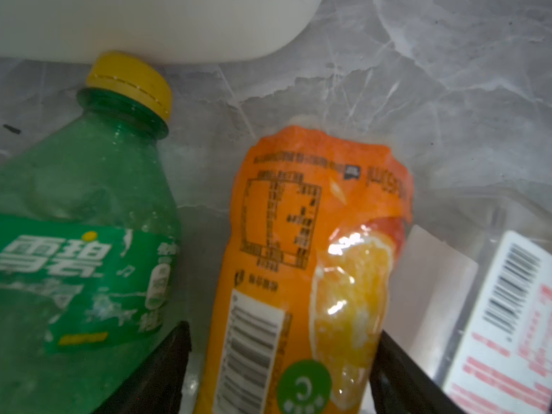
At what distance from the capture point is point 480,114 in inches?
5.49

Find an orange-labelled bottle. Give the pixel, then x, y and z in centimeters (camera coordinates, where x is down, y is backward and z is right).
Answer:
(291,253), at (1.1, -6.3, 0.4)

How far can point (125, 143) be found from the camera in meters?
0.087

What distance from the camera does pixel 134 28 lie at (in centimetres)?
8.4

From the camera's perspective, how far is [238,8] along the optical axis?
0.080 m

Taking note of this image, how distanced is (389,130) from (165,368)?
14.3cm

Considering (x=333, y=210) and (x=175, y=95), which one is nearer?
(x=333, y=210)

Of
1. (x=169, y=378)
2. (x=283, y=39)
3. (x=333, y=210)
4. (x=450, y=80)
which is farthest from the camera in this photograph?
(x=450, y=80)

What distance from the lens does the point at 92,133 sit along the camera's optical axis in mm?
82

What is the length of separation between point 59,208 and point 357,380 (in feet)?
0.306

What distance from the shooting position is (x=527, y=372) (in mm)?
87

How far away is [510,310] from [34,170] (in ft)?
0.531

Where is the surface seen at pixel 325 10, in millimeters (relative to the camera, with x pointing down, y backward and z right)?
(-99, -129, 27)

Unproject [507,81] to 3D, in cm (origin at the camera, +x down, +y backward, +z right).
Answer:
(-7.0, -14.2, 13.9)

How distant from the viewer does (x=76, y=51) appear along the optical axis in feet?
0.308

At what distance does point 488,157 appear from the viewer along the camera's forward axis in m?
0.140

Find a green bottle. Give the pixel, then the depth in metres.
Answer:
[65, 216], 0.065 metres

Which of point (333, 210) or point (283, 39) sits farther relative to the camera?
point (283, 39)

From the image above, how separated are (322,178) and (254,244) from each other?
25 millimetres
